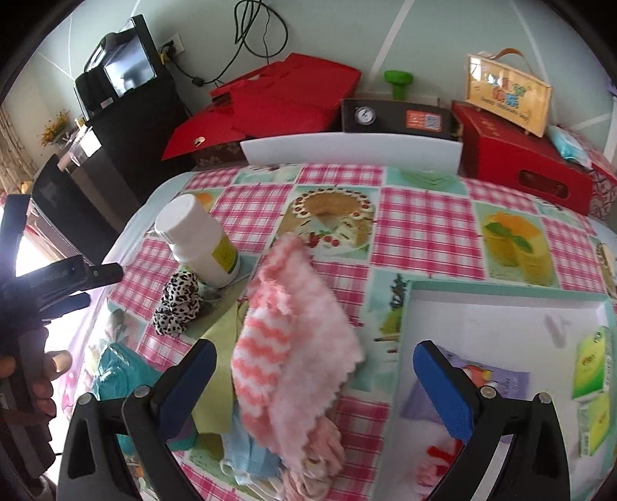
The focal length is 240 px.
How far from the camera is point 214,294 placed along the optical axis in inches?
9.99

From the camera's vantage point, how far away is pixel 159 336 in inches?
9.21

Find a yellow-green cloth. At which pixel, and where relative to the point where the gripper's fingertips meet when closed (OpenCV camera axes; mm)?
(219, 339), offset (-85, 25, 66)

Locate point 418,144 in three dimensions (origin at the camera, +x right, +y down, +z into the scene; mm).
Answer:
(167, -200, 306)

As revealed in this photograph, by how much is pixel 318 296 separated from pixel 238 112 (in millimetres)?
398

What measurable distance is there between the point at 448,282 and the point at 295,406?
149 mm

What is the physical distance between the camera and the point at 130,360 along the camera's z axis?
126 mm

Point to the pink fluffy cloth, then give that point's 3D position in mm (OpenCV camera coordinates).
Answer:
(297, 342), at (-11, 52, 169)

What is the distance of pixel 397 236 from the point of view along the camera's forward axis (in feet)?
0.80

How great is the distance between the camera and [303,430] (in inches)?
4.70

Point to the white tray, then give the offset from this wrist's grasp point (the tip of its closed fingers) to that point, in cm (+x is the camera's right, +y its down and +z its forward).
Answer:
(501,308), offset (17.7, -0.2, 4.1)

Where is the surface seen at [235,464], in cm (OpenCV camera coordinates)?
(-6.1, 15.3, 13.4)

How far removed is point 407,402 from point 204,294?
23.6cm

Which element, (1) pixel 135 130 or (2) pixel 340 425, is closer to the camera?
(2) pixel 340 425

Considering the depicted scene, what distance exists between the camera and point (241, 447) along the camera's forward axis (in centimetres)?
13.6

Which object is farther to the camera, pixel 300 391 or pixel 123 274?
pixel 123 274

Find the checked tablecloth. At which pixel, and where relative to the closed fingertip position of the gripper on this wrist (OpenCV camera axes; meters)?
(420, 227), offset (0.120, -0.086, 0.115)

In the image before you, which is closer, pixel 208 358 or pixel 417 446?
pixel 208 358

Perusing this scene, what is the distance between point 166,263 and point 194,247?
14.5 cm

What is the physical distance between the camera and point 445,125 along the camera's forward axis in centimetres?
28.0

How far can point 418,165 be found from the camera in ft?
1.09
